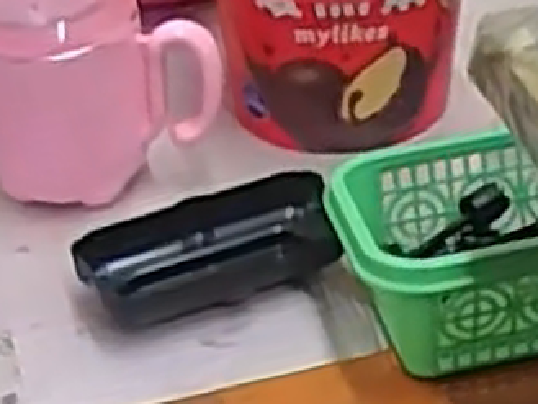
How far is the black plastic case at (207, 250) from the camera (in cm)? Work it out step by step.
Endpoints: (80, 282), (327, 212)
Real size: about 10.7 cm
Size in pixels = sqrt((327 - 80)^2 + (282 - 212)^2) = 257 px
Focal length: about 1260 px
Depth = focal length * real size / size in pixels = 1260 * 10.7 / 257 = 52.5 cm
